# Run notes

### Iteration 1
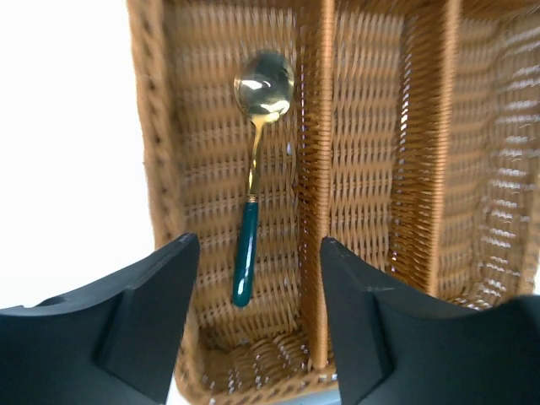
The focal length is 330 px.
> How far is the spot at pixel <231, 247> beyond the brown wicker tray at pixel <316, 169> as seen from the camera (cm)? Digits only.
4
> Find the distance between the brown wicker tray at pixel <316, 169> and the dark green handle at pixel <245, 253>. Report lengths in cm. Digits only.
8
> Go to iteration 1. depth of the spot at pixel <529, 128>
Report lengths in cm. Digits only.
26
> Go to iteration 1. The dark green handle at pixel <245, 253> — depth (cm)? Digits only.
25

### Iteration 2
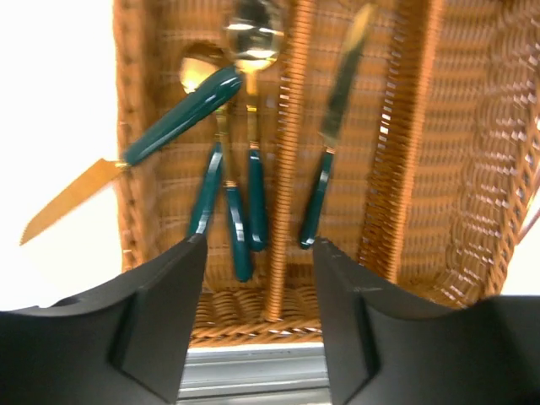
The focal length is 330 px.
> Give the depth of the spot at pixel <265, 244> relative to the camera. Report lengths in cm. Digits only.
26

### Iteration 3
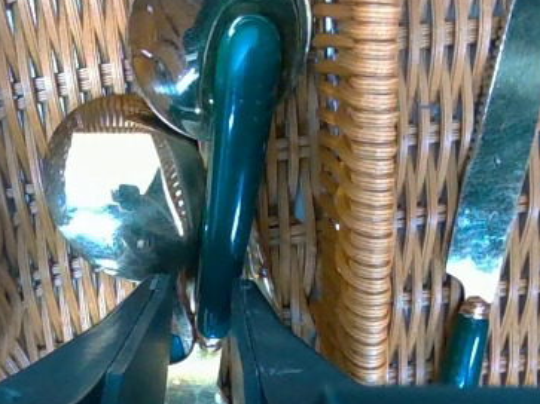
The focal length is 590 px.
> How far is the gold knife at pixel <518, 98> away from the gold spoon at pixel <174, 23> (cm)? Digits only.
9
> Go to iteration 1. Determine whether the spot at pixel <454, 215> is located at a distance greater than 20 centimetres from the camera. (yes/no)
Yes
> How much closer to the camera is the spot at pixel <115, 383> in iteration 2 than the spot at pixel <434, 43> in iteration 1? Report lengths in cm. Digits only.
15

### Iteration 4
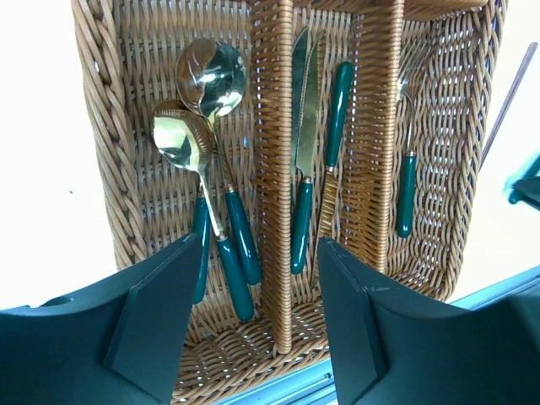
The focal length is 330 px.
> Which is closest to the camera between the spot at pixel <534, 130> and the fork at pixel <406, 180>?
fork at pixel <406, 180>
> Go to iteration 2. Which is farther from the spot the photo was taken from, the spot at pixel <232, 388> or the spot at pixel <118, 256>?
spot at pixel <232, 388>

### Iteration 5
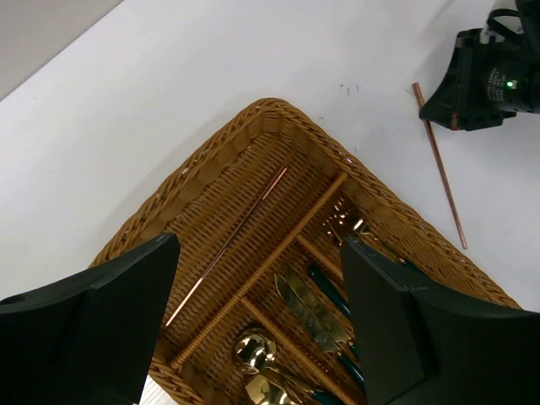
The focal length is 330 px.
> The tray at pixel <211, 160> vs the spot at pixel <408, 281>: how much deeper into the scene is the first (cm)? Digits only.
26
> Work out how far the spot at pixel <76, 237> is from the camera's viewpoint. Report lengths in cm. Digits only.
37
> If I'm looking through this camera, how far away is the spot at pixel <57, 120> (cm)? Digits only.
39
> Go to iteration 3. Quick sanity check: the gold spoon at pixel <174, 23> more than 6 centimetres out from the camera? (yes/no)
Yes
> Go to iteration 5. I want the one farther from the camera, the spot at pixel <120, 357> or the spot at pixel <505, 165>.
spot at pixel <505, 165>
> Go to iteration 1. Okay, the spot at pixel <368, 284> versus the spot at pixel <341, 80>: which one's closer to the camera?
spot at pixel <368, 284>
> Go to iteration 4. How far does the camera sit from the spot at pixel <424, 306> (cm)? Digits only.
7
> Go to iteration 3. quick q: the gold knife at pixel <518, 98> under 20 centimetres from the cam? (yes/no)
Yes
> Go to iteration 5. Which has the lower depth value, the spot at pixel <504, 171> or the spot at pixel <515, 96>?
spot at pixel <515, 96>
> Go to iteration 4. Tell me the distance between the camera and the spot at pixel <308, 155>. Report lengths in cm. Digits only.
27
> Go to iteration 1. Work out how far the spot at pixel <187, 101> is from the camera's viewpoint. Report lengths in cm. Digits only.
22
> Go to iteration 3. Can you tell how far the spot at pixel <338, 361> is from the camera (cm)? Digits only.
13
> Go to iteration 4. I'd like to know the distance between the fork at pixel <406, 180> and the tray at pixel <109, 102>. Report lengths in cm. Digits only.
26
